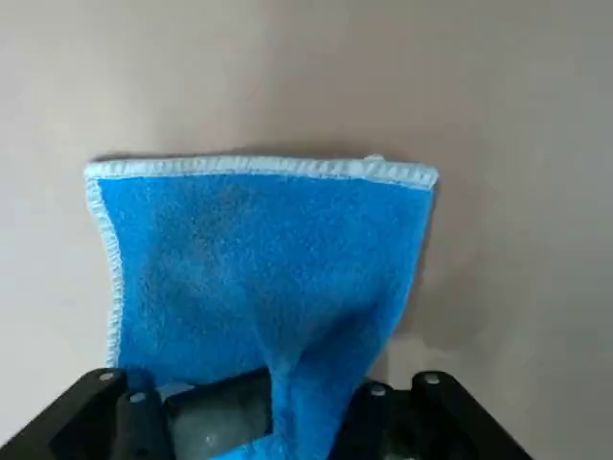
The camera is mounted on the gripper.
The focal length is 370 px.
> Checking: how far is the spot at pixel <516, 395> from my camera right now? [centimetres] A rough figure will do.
15
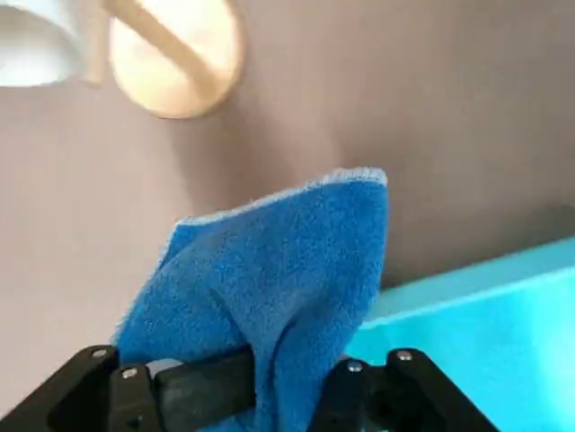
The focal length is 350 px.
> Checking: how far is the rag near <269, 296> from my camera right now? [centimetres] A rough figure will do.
12
